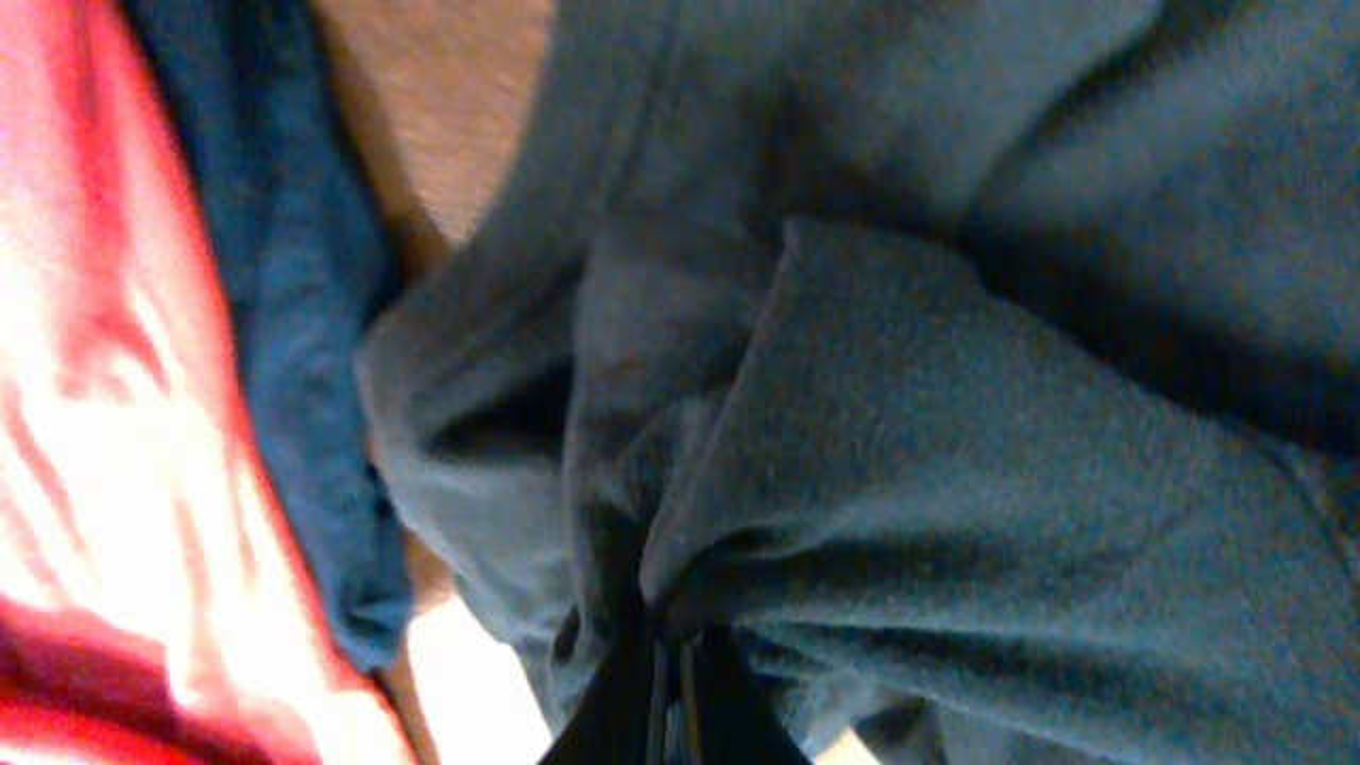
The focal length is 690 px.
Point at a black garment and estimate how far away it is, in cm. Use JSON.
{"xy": [234, 49], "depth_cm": 13.6}
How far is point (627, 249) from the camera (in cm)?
13.0
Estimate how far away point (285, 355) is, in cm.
14.8
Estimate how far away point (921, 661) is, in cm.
12.0
